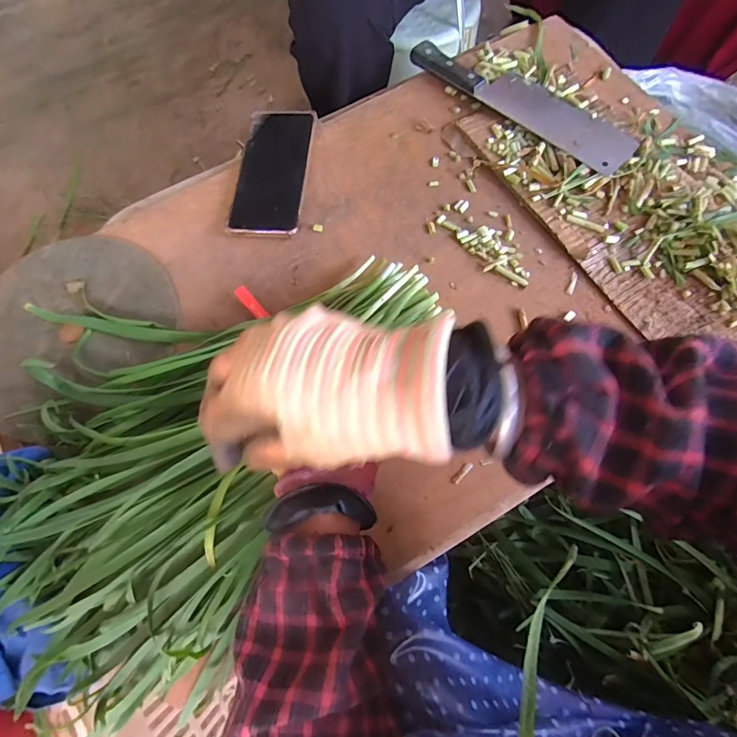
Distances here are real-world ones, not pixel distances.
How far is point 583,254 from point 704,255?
0.356 feet

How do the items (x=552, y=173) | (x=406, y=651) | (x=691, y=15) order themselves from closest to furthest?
(x=406, y=651)
(x=552, y=173)
(x=691, y=15)

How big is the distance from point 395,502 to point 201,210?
1.176 feet

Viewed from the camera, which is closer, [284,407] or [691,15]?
[284,407]

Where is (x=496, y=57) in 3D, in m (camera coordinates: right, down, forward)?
(0.152, -0.369, 0.497)

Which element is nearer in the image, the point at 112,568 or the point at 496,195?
the point at 112,568

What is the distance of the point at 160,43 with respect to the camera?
102.3 cm

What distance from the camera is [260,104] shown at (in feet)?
3.201

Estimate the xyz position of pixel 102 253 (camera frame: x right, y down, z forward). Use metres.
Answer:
(-0.279, -0.121, 0.440)

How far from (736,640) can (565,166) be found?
476 mm

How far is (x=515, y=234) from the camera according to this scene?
1.411 feet

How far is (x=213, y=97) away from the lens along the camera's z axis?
98.4 cm

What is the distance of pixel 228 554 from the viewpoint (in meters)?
0.303

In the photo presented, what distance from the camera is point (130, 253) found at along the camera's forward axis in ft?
1.434

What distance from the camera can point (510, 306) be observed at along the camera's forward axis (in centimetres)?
40.9

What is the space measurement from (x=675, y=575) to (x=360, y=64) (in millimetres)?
625

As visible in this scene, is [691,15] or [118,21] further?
[118,21]

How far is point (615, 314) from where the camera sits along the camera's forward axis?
0.401m

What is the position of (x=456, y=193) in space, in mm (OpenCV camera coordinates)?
(94, -187, 446)

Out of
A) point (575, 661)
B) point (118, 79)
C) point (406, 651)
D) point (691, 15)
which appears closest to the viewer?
point (406, 651)

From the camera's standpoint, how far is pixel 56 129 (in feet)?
3.179

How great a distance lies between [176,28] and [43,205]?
55.0cm

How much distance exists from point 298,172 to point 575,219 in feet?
0.958
